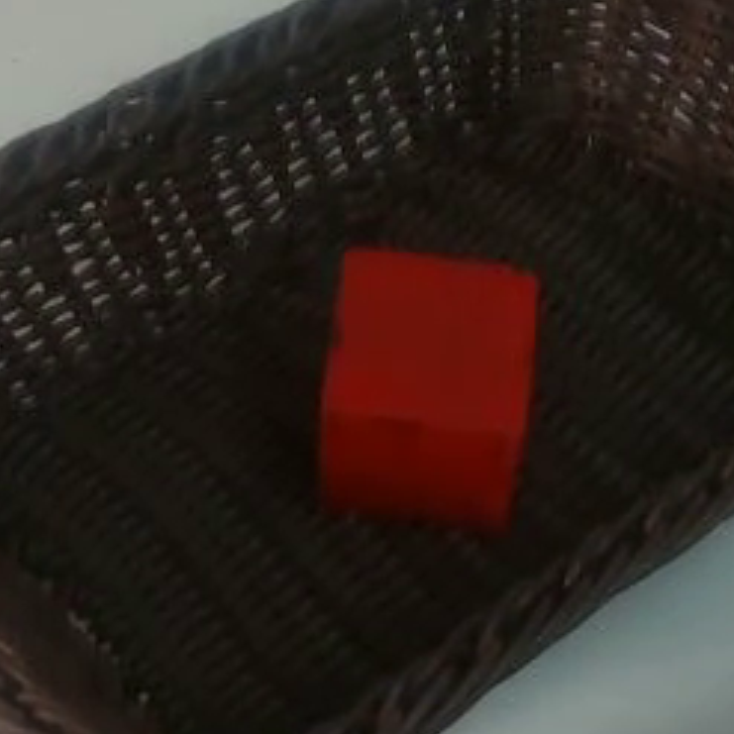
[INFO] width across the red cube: 4.8 centimetres.
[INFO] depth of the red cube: 44.2 centimetres.
